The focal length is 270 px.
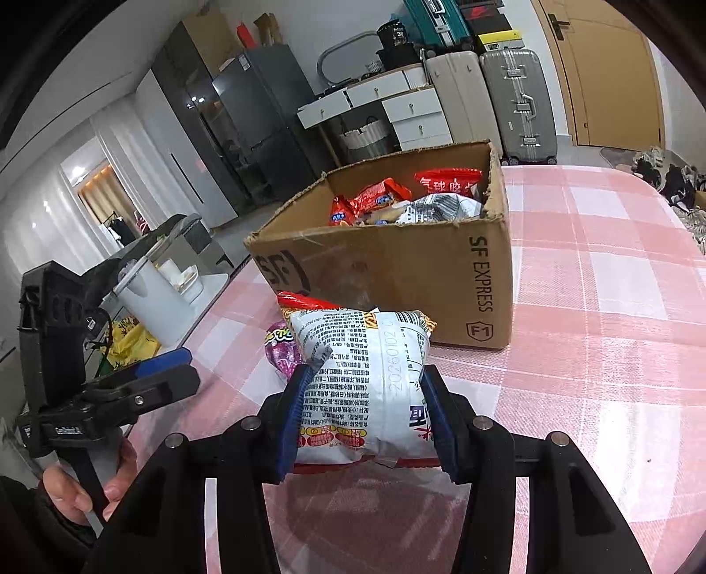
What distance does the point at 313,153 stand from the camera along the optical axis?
86.98 inches

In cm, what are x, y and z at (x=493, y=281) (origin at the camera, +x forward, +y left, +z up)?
(13.4, -7.0, 1.3)

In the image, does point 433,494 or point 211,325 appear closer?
point 433,494

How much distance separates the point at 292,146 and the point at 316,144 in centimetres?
23.2

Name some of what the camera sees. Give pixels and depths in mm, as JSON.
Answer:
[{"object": "cardboard box", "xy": [397, 270], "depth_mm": 158}, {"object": "white snack bag", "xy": [366, 375], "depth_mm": 101}]

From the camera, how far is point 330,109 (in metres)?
1.76

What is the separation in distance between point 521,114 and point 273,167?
2284 mm

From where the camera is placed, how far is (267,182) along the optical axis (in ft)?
8.86

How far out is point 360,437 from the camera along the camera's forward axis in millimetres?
95

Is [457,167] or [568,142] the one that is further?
[568,142]

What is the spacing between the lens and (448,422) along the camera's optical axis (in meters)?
0.08

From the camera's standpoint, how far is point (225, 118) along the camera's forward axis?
7.192 feet

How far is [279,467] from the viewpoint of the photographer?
2.55 inches

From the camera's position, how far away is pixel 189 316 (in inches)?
28.11

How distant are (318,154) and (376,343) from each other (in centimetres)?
260.5

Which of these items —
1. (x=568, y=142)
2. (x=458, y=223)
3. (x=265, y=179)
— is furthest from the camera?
(x=265, y=179)

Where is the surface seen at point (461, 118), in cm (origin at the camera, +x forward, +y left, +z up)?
(141.3, -65.5, 124.1)

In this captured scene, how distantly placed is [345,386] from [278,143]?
2678mm
